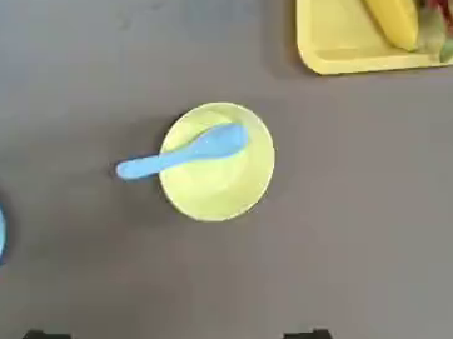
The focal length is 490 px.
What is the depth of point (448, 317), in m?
0.691
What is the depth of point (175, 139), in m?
0.478
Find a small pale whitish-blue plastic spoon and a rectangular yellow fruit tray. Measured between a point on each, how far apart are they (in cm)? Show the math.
Small pale whitish-blue plastic spoon: at (225, 139), depth ≈ 50.0 cm
Rectangular yellow fruit tray: at (339, 39), depth ≈ 52.8 cm
Difference across the image ≈ 16.9 cm
Depth difference = 52.8 - 50.0 = 2.8 cm
Total distance = √(difference across the image² + depth difference²) = √(16.9² + 2.8²) = 17.1 cm
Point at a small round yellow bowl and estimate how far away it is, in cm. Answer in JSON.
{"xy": [209, 189], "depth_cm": 52.2}
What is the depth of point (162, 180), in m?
0.470
